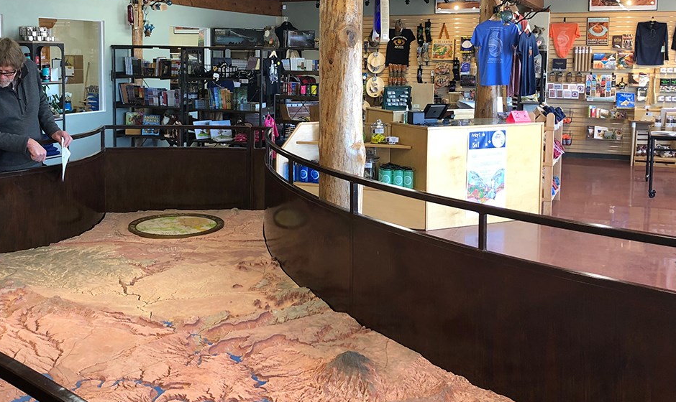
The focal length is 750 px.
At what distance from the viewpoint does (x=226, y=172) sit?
8485 millimetres

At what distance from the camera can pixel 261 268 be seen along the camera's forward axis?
19.9 feet

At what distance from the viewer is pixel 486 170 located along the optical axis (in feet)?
26.4

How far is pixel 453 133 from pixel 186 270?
3262mm

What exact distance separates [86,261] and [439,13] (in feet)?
38.8

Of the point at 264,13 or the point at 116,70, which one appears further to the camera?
the point at 264,13

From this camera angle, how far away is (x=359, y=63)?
19.3ft

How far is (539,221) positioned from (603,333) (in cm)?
58

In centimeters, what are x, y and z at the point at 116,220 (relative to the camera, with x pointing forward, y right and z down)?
(777, -230, 21)

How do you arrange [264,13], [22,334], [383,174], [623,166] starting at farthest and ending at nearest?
[264,13] > [623,166] > [383,174] > [22,334]

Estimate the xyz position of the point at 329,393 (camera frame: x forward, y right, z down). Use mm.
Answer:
(3868, -47, 989)

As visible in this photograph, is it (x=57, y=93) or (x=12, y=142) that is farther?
(x=57, y=93)

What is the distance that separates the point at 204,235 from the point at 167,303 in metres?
2.03

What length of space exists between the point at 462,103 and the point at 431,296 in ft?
25.8

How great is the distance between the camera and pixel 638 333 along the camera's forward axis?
333cm

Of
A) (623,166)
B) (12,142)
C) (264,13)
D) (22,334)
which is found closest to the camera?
(22,334)

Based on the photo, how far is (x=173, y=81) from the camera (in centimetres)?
1266

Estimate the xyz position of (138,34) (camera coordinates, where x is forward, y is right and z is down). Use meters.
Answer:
(12.85, -3.43, -2.87)

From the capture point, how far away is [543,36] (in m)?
15.0

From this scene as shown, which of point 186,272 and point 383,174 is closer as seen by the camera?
point 186,272

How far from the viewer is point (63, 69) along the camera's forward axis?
1054cm

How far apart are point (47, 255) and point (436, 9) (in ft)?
38.9

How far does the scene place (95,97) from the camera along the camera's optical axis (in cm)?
1222
